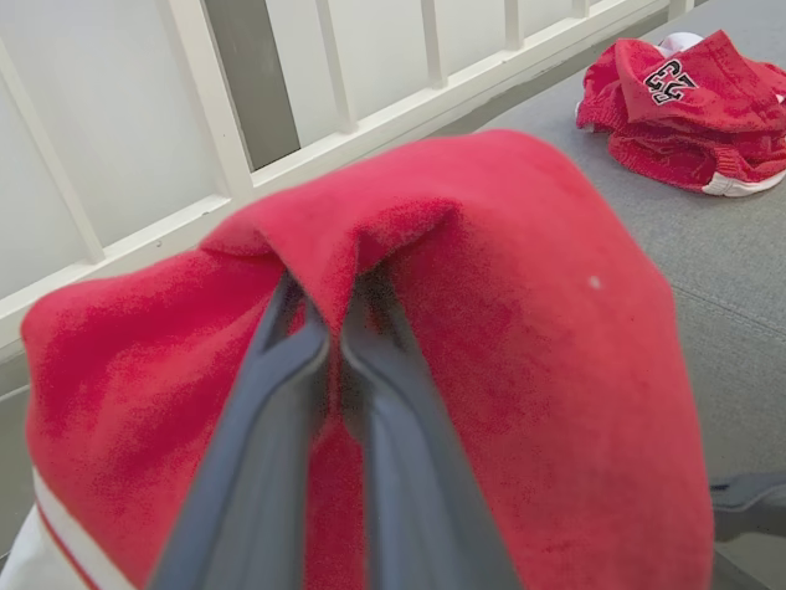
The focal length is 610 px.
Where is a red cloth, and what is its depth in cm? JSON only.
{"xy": [702, 111], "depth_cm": 45.3}
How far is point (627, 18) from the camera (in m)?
1.234
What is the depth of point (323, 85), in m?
1.089
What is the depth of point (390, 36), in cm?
121.4
